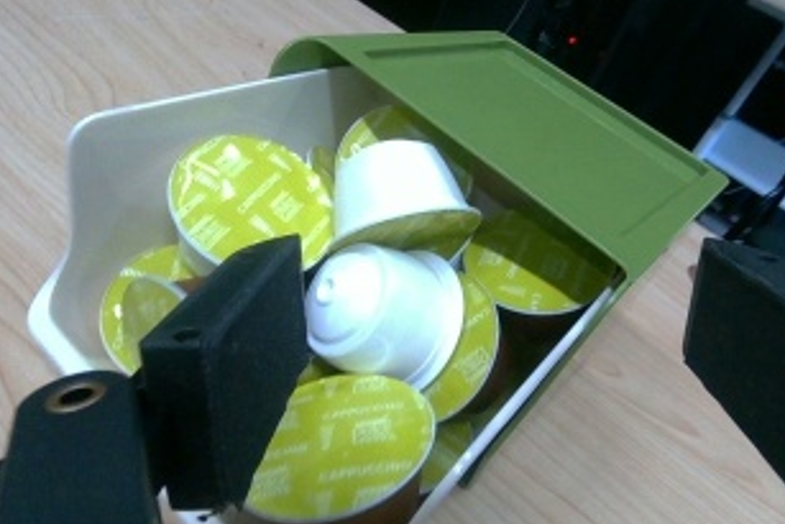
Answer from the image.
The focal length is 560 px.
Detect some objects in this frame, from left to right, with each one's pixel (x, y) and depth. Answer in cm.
green plastic lid: [126, 308], 16.0 cm
green plastic lid: [228, 192], 17.6 cm
green plastic lid: [320, 159], 21.8 cm
green plastic lid: [341, 446], 14.1 cm
green plastic lid: [387, 121], 21.3 cm
green plastic lid: [446, 233], 18.6 cm
green plastic lid: [469, 369], 17.3 cm
green plastic lid: [522, 267], 19.2 cm
green plastic lid: [594, 167], 20.6 cm

